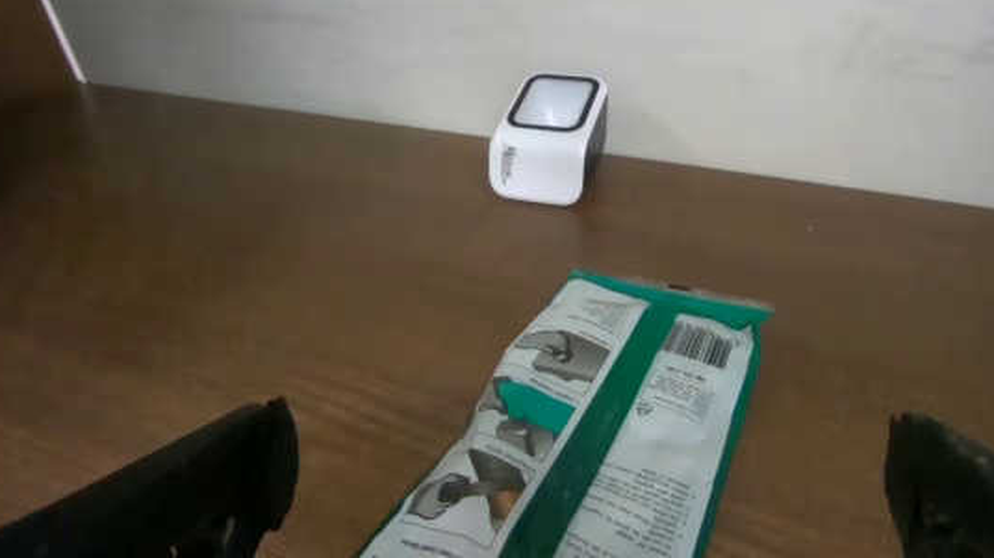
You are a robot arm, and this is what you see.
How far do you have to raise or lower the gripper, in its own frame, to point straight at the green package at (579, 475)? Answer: down 149mm
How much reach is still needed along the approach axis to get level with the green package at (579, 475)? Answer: 130mm
